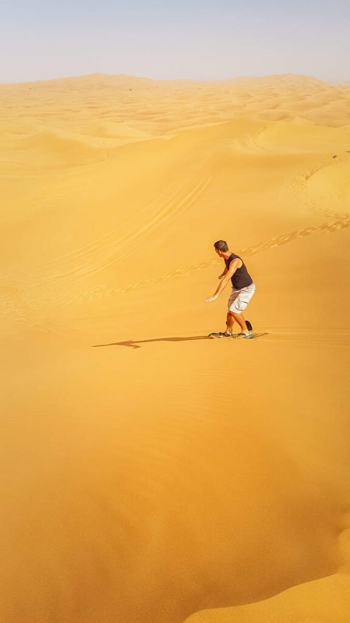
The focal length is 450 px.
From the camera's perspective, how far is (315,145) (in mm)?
21172

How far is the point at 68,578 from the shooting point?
7.90 ft

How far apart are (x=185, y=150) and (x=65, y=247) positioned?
302 inches

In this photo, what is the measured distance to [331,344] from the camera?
553 centimetres

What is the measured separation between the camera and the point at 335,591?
6.64ft

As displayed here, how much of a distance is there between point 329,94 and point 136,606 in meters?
59.4

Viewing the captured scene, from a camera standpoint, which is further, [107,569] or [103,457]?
[103,457]

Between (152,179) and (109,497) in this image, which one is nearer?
(109,497)

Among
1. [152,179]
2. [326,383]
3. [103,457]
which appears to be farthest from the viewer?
[152,179]

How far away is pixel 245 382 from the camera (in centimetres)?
462

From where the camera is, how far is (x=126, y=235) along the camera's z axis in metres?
12.9

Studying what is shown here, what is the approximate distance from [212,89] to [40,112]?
34362mm

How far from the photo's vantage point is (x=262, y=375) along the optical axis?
4.73 m

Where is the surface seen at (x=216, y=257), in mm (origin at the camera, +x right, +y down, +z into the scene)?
(978, -1283, 10820)

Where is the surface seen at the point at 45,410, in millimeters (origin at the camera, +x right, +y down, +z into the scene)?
(-1358, 1034, 4750)

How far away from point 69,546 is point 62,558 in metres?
0.09

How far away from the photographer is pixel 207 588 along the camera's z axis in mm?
2223

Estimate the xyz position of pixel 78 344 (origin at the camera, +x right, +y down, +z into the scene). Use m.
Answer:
(-1.63, 0.56, 7.63)

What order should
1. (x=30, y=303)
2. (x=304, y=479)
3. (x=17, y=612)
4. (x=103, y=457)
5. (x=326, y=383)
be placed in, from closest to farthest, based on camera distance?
(x=17, y=612) < (x=304, y=479) < (x=103, y=457) < (x=326, y=383) < (x=30, y=303)

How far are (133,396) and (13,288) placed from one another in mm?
8035

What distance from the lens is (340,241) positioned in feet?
31.0

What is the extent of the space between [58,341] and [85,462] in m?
4.84

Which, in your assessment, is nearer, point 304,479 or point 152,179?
point 304,479
